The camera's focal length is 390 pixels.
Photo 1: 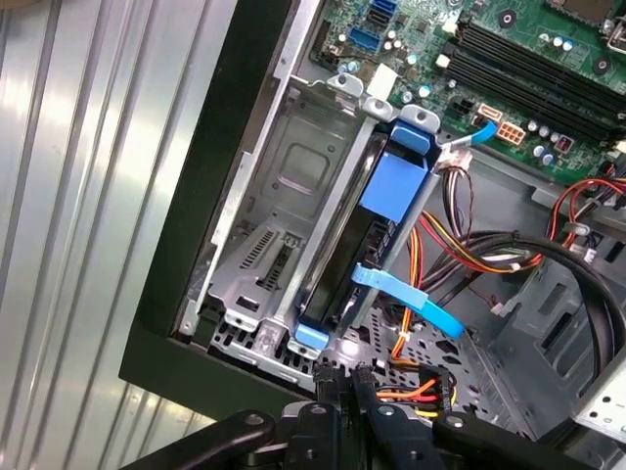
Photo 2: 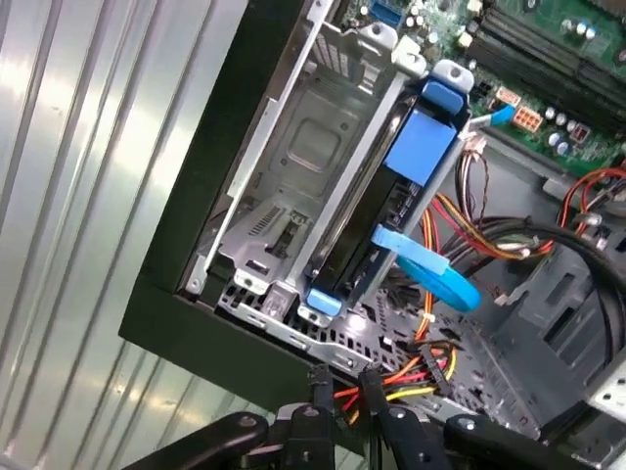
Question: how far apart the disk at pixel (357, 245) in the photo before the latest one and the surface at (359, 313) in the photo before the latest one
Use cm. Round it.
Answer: 4

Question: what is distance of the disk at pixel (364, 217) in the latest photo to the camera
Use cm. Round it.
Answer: 18

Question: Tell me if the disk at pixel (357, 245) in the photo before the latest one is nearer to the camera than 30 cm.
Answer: Yes.

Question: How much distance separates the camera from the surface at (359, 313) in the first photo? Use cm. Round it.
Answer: 20

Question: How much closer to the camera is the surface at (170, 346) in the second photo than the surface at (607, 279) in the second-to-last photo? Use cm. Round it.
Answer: 6

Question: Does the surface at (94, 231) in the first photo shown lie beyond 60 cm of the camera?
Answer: No.

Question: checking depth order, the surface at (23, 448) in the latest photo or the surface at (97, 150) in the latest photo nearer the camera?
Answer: surface at (97, 150) in the latest photo

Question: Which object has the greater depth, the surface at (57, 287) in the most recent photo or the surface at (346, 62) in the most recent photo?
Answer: surface at (57, 287) in the most recent photo

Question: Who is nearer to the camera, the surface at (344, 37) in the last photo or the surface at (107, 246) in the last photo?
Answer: surface at (344, 37) in the last photo

